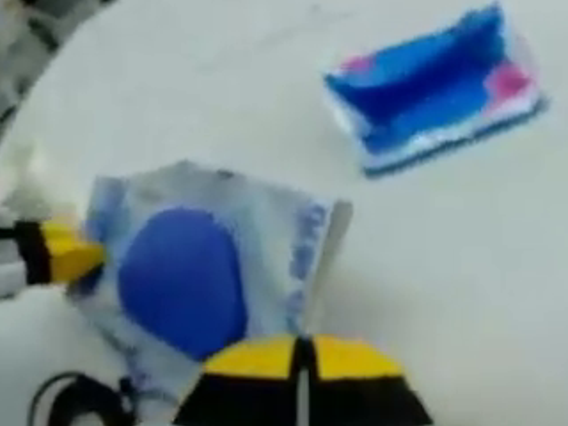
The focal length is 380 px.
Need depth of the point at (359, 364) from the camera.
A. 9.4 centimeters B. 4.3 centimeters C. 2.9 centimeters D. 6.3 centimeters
A. 9.4 centimeters
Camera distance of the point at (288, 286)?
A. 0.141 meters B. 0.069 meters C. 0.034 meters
A. 0.141 meters
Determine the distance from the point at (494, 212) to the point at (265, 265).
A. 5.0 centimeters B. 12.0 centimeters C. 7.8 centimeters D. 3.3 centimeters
B. 12.0 centimeters
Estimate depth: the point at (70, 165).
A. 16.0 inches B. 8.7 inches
A. 16.0 inches
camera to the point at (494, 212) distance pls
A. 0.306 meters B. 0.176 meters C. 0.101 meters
B. 0.176 meters
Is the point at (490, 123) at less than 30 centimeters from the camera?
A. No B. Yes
B. Yes
